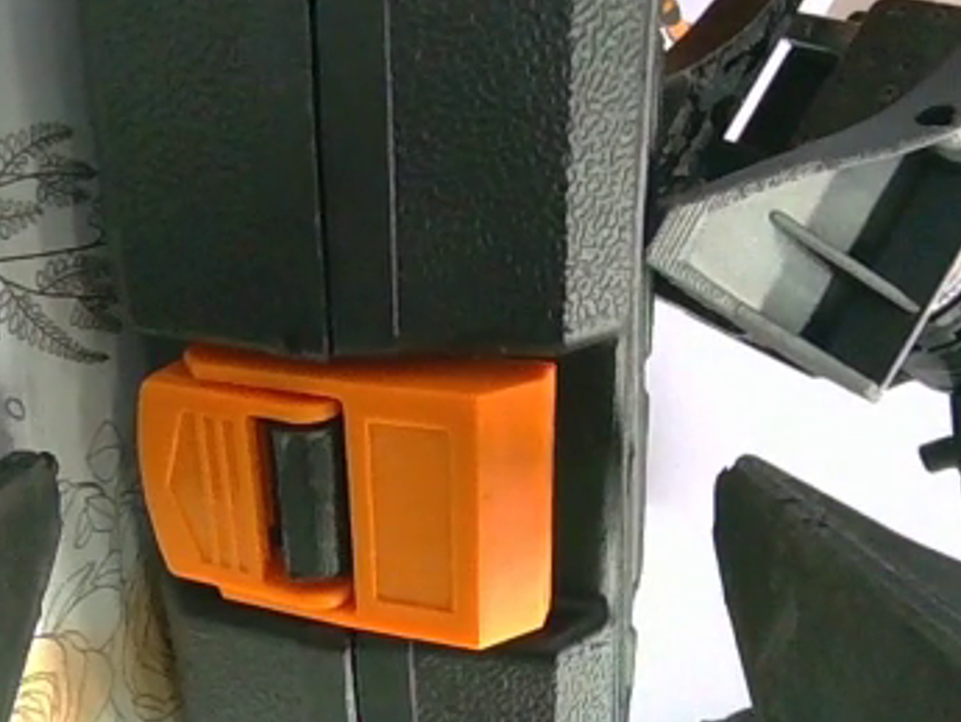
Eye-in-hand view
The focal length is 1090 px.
In real life, the orange latch @ (447, 439) is about 5.3cm long.
The scene depth at the orange latch @ (447, 439) is 12.4cm.
